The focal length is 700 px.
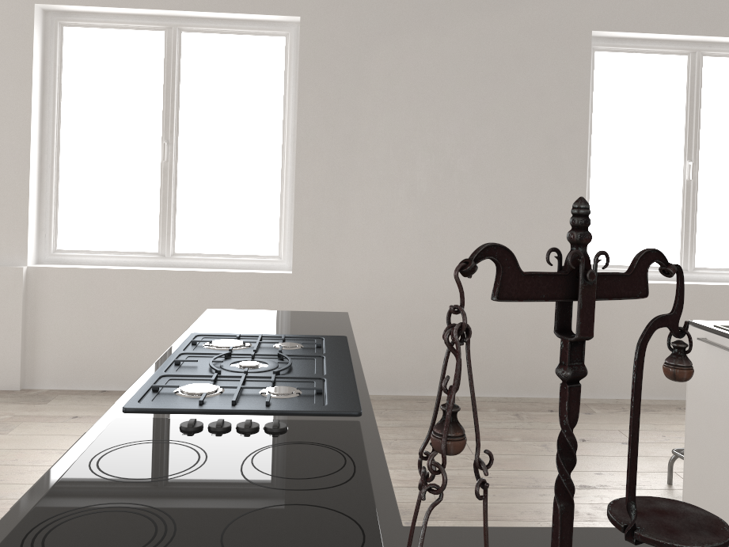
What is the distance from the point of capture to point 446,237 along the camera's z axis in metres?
4.89

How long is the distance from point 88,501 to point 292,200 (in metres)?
3.99

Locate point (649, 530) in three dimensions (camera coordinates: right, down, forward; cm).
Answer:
(35, 31, 90)

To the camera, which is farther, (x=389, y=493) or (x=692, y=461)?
(x=692, y=461)

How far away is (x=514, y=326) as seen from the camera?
4993 millimetres

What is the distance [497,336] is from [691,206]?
175cm

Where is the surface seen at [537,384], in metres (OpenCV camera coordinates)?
(1.22, 0.78, 5.05)

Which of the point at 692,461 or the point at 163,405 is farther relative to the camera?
the point at 692,461

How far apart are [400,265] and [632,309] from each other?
169 cm

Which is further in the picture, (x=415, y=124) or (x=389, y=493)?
(x=415, y=124)

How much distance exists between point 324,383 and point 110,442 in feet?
2.00

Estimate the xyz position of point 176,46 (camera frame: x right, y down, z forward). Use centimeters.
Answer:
(-132, -159, 478)

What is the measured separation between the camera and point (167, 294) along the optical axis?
4.81m

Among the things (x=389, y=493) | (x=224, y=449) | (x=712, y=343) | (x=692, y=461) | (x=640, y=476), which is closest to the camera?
(x=389, y=493)

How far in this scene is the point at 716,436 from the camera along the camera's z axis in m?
2.83

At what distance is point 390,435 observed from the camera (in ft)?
13.6

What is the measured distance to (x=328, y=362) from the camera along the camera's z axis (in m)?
2.01

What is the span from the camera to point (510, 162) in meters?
4.86

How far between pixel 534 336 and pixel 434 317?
0.73 m

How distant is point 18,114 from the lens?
4.61 m

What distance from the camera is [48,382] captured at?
482cm

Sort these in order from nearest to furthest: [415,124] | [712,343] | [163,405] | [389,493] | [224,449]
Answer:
[389,493] < [224,449] < [163,405] < [712,343] < [415,124]

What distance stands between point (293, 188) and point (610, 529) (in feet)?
13.5
